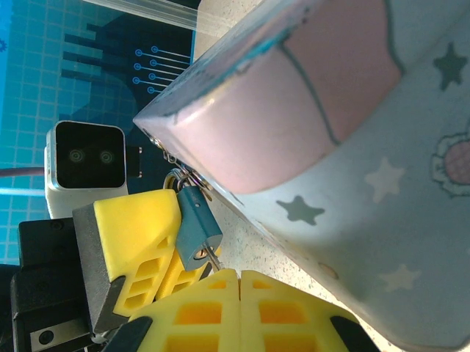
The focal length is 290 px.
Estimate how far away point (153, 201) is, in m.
0.11
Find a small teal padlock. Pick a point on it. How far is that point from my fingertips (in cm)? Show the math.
Where the fingertips would meet: at (240, 285), depth ≈ 9.3 cm
Small teal padlock: at (200, 232), depth ≈ 10.4 cm
Forward = object depth - fingertip depth = 10.4 - 9.3 = 1.1 cm
Right of the fingertips ≈ -1.4 cm
Down from the fingertips ≈ -1.5 cm
Straight-line distance = √(forward² + right² + down²) = √(1.1² + (-1.4)² + (-1.5)²) = 2.3 cm
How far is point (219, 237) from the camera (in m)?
0.11
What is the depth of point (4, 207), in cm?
64.4
